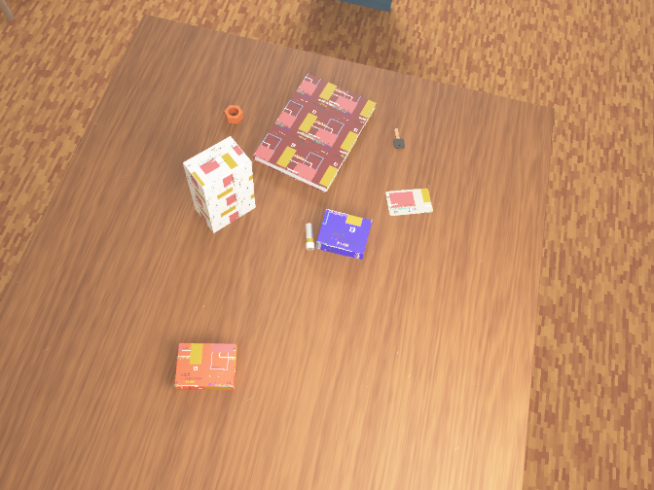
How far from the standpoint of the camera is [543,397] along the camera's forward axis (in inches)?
78.66

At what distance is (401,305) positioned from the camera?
1.108 meters

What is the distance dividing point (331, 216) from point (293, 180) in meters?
0.120

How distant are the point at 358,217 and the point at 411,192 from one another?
0.133 m

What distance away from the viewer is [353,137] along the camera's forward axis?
1238mm

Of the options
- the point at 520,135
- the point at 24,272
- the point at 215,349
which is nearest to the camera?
the point at 215,349

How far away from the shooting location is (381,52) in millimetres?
2589

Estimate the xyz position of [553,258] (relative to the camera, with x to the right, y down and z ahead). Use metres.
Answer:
(0.821, 0.047, 2.220)

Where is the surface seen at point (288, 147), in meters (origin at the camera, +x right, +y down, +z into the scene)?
(-0.076, -0.193, 1.219)

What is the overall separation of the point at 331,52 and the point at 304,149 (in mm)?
1489

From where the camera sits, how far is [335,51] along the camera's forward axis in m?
2.577

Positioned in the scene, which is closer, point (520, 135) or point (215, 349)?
point (215, 349)

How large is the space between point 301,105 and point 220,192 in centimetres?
32.0

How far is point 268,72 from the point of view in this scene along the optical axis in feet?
4.324

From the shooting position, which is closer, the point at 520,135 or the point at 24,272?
the point at 24,272

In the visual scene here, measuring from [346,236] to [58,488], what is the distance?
615 millimetres

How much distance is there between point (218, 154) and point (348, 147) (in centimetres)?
30.0

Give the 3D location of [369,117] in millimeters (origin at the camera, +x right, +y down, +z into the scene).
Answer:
(88, -266, 1282)

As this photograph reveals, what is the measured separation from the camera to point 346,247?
3.678ft

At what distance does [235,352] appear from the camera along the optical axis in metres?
1.026

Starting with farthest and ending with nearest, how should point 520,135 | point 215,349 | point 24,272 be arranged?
point 520,135, point 24,272, point 215,349

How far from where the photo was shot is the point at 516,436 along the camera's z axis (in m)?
1.020
